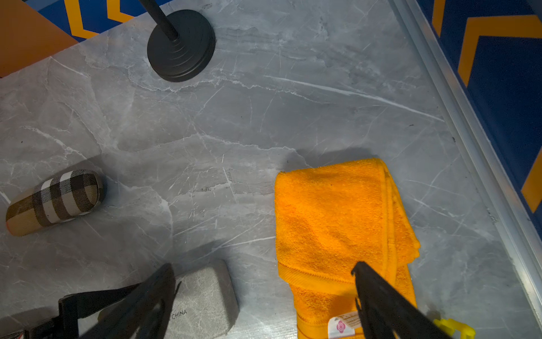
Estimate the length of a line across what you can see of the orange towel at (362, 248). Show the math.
Real size ≈ 14.5 cm
Opposite edges: (277, 262), (418, 240)
Size in the image = sqrt((418 - 277)^2 + (262 - 240)^2) = 143 px
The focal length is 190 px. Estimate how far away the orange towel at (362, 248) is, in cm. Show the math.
Depth = focal length * real size / size in the image = 190 * 14.5 / 143 = 19.3 cm
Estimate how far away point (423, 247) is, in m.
0.209
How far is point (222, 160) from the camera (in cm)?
27.0
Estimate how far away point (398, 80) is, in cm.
24.4
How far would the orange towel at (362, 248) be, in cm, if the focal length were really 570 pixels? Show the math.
Depth = focal length * real size / size in the image = 570 * 14.5 / 143 = 57.8 cm
